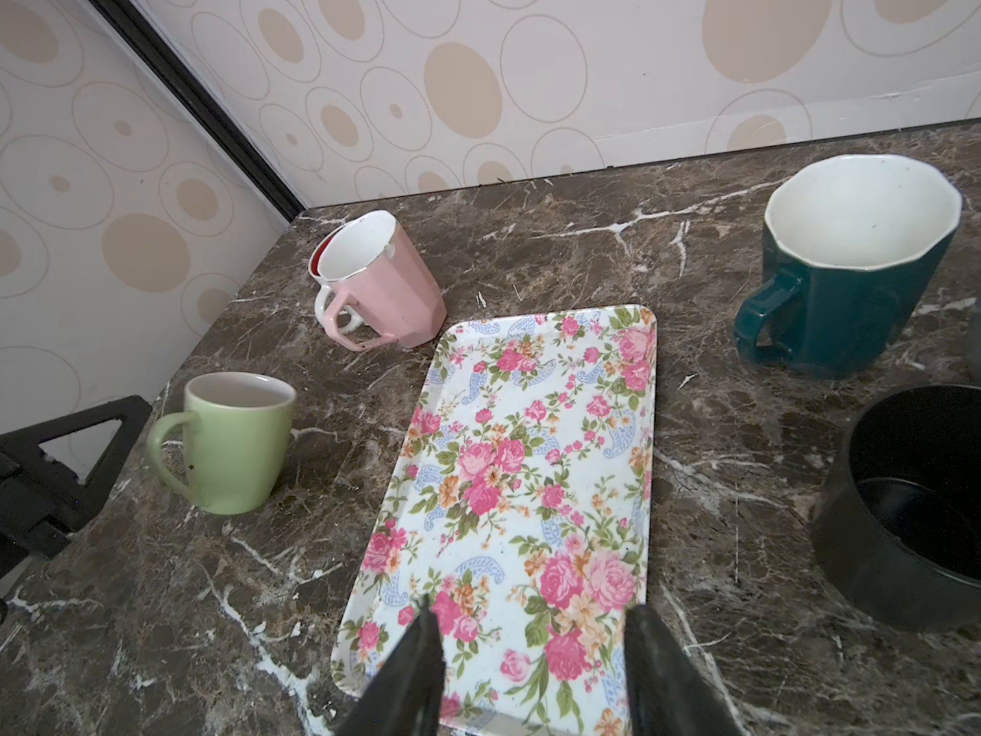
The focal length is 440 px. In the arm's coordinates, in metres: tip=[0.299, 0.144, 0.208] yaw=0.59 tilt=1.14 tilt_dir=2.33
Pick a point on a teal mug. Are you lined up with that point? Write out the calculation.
Teal mug: at (862, 221)
Going straight down, the gripper lands at: (656, 697)
Gap right in the image ≈ 0.161 m
Gap up in the image ≈ 0.205 m
Image right, in the arm's axes = (cos(yaw), sin(yaw)) = (cos(0.59), sin(0.59)) = (0.831, 0.556)
Image up, in the arm's axes = (-sin(yaw), cos(yaw)) = (-0.556, 0.831)
Move = gap right · image right + gap up · image up = 0.161 · (0.831, 0.556) + 0.205 · (-0.556, 0.831) = (0.020, 0.260) m
Goal = tip + move = (0.299, 0.144) + (0.020, 0.260) = (0.319, 0.404) m
Distance to move = √(0.020² + 0.260²) = 0.261 m
Lined up (within 0.02 m)? 0.261 ≥ 0.02, so no
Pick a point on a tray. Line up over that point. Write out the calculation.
Tray: at (511, 527)
Going straight down, the gripper lands at: (656, 697)
Gap right in the image ≈ -0.088 m
Gap up in the image ≈ 0.099 m
Image right, in the arm's axes = (cos(yaw), sin(yaw)) = (cos(0.59), sin(0.59)) = (0.831, 0.556)
Image up, in the arm's axes = (-sin(yaw), cos(yaw)) = (-0.556, 0.831)
Move = gap right · image right + gap up · image up = -0.088 · (0.831, 0.556) + 0.099 · (-0.556, 0.831) = (-0.128, 0.033) m
Goal = tip + move = (0.299, 0.144) + (-0.128, 0.033) = (0.171, 0.177) m
Distance to move = √((-0.128)² + 0.033²) = 0.132 m
Lined up to begin with (within 0.02 m)? 0.132 ≥ 0.02, so no
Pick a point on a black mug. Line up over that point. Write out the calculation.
Black mug: at (974, 519)
Going straight down, the gripper lands at: (656, 697)
Gap right in the image ≈ 0.172 m
Gap up in the image ≈ 0.068 m
Image right, in the arm's axes = (cos(yaw), sin(yaw)) = (cos(0.59), sin(0.59)) = (0.831, 0.556)
Image up, in the arm's axes = (-sin(yaw), cos(yaw)) = (-0.556, 0.831)
Move = gap right · image right + gap up · image up = 0.172 · (0.831, 0.556) + 0.068 · (-0.556, 0.831) = (0.105, 0.152) m
Goal = tip + move = (0.299, 0.144) + (0.105, 0.152) = (0.404, 0.296) m
Distance to move = √(0.105² + 0.152²) = 0.185 m
Lined up to begin with (within 0.02 m)? 0.185 ≥ 0.02, so no
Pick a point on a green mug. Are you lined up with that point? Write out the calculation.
Green mug: at (230, 475)
Going straight down, the gripper lands at: (656, 697)
Gap right in the image ≈ -0.327 m
Gap up in the image ≈ 0.148 m
Image right, in the arm's axes = (cos(yaw), sin(yaw)) = (cos(0.59), sin(0.59)) = (0.831, 0.556)
Image up, in the arm's axes = (-sin(yaw), cos(yaw)) = (-0.556, 0.831)
Move = gap right · image right + gap up · image up = -0.327 · (0.831, 0.556) + 0.148 · (-0.556, 0.831) = (-0.354, -0.059) m
Goal = tip + move = (0.299, 0.144) + (-0.354, -0.059) = (-0.055, 0.085) m
Distance to move = √((-0.354)² + (-0.059)²) = 0.359 m
Lined up (within 0.02 m)? 0.359 ≥ 0.02, so no
